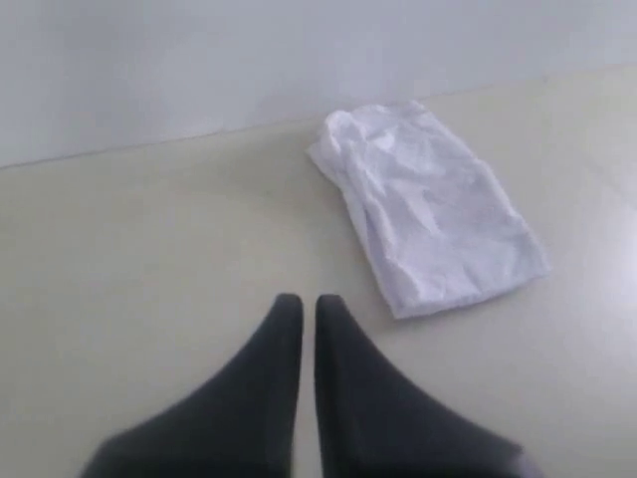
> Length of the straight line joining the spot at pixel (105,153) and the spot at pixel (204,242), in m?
0.175 metres
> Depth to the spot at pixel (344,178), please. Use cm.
62.2 centimetres
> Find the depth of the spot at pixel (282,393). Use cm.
7.1 centimetres
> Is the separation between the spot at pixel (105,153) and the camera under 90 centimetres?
Yes
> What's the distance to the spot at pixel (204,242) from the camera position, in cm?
53.9 centimetres
